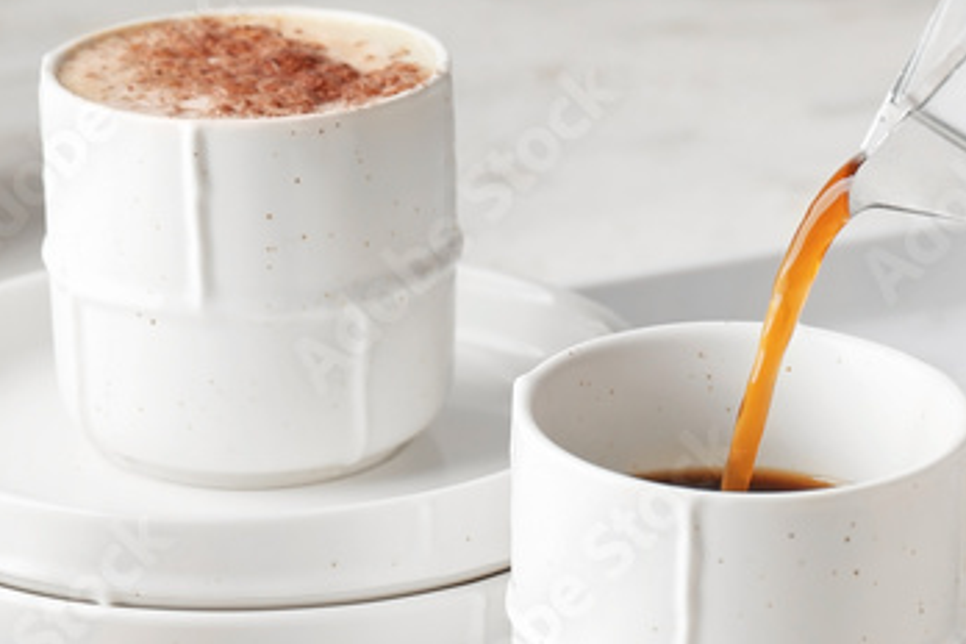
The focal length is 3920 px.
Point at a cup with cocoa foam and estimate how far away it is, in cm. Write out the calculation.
Position in the image: (251, 242)
Endpoints: (245, 15), (262, 481)
Apparent size = √((262 − 245)² + (481 − 15)²) = 466 px
Physical size ≈ 8.1 cm
Distance = focal length × physical size / apparent size = 3920 × 8.1 / 466 = 68.1 cm
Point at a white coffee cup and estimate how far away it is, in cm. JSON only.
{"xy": [756, 584], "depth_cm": 60.2}
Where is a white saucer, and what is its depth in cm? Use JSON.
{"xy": [170, 537], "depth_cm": 66.1}
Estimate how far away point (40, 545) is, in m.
0.66
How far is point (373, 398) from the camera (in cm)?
68.7
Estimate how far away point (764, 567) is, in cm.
60.1
